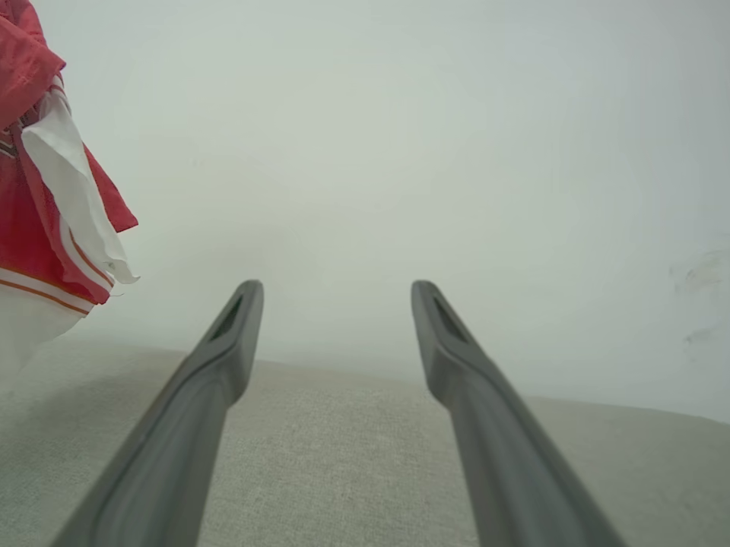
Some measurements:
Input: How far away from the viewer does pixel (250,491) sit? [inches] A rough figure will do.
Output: 11 inches
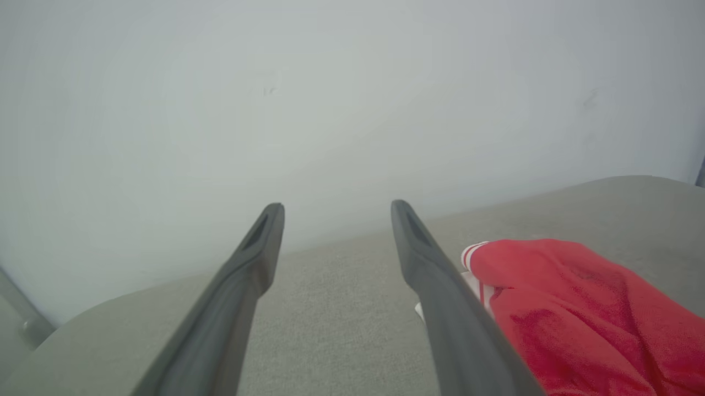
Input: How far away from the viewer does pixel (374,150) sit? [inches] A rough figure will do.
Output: 23 inches
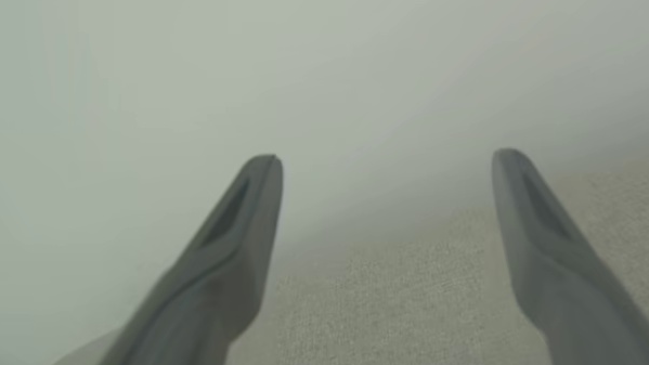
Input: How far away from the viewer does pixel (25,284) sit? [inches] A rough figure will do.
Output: 25 inches
